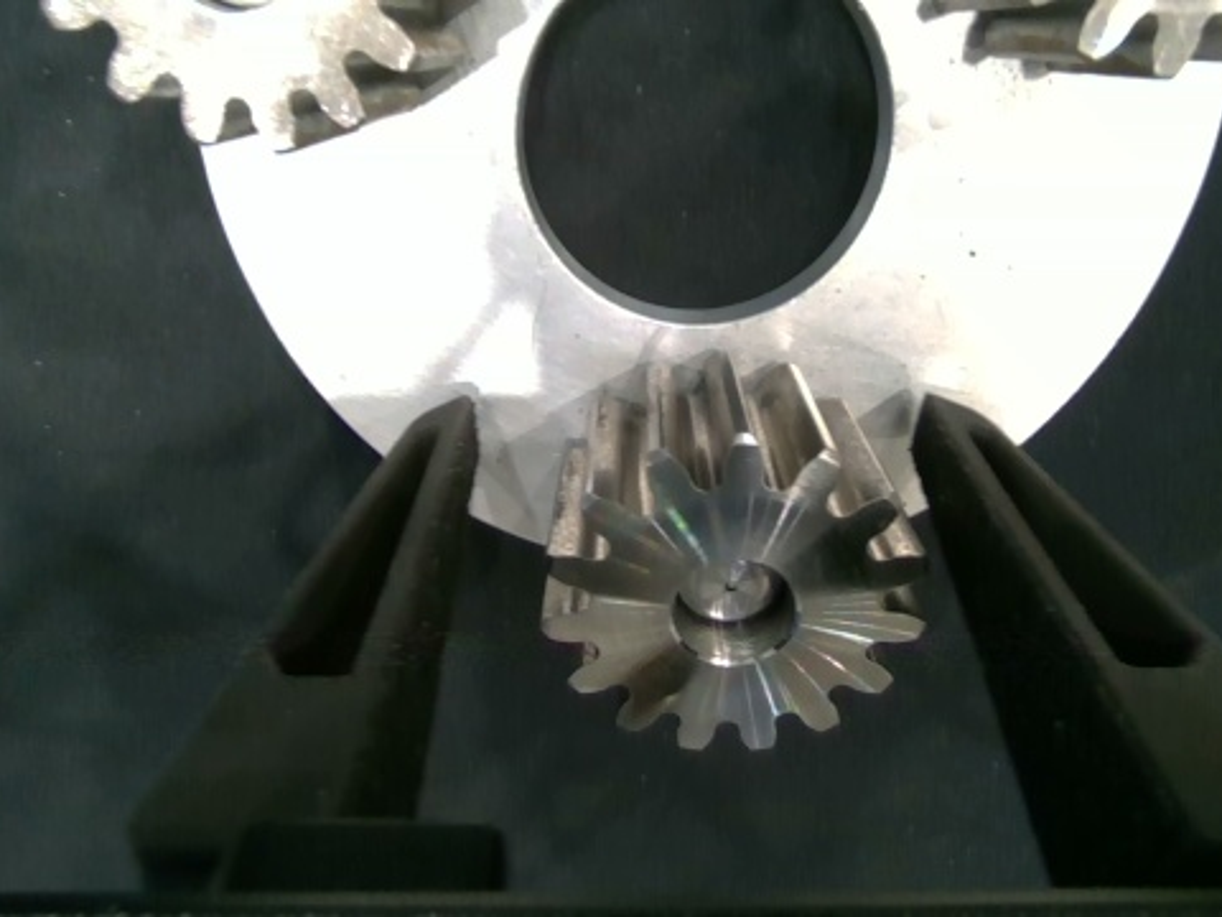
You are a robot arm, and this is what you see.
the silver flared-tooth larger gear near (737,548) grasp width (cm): 5
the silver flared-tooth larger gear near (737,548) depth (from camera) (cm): 10
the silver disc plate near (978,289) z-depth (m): 0.12
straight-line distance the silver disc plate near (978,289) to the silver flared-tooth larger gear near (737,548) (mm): 55
